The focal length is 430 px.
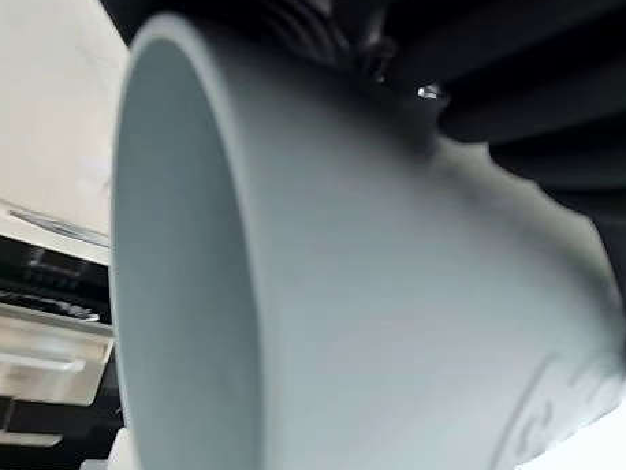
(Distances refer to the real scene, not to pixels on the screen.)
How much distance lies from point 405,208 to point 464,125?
0.016 meters

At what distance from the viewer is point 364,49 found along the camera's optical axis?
71 mm

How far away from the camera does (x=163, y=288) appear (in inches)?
4.59

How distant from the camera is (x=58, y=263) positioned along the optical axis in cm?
112.3

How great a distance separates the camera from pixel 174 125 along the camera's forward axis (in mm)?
96

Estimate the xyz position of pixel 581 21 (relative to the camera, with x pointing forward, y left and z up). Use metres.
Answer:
(0.048, -0.030, 0.023)

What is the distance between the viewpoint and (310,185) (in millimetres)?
55

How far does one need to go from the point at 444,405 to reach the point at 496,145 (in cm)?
4.2

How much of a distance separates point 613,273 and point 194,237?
0.098 metres

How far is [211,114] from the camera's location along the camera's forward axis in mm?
82

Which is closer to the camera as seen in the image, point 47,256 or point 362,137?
point 362,137

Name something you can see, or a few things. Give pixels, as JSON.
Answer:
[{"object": "cup", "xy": [350, 347]}]

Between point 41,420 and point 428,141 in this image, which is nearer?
point 428,141

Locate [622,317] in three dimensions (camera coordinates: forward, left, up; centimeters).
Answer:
(8.4, -6.5, -1.7)

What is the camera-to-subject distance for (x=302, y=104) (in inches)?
2.36

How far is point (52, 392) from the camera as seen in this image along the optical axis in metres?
0.921

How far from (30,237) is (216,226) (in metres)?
1.180

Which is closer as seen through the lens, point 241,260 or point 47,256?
point 241,260
